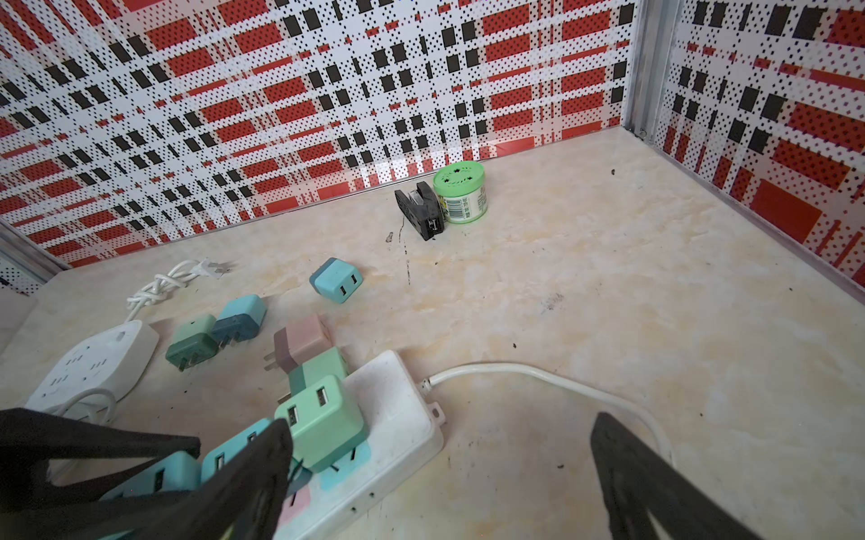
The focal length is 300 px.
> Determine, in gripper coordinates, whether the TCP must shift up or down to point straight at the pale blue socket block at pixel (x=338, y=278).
For pointing at the pale blue socket block at pixel (x=338, y=278), the required vertical shift in the end effector's frame is down.
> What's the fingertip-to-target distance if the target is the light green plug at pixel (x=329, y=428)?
The gap between the jaw tips and the light green plug at pixel (x=329, y=428) is about 11.2 cm.
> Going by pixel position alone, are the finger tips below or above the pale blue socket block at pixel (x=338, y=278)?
In the image, the finger tips are below the pale blue socket block at pixel (x=338, y=278).
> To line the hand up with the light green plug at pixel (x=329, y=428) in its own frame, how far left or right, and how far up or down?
Aligning the claw with the light green plug at pixel (x=329, y=428) in the gripper frame takes 6.3 cm left and 7.3 cm down.
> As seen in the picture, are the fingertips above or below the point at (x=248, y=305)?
The fingertips appear below the point at (x=248, y=305) in the picture.
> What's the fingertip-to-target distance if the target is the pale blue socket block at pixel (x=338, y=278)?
The gap between the jaw tips and the pale blue socket block at pixel (x=338, y=278) is about 27.5 cm.
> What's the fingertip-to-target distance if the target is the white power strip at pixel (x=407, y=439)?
The gap between the jaw tips and the white power strip at pixel (x=407, y=439) is about 11.8 cm.
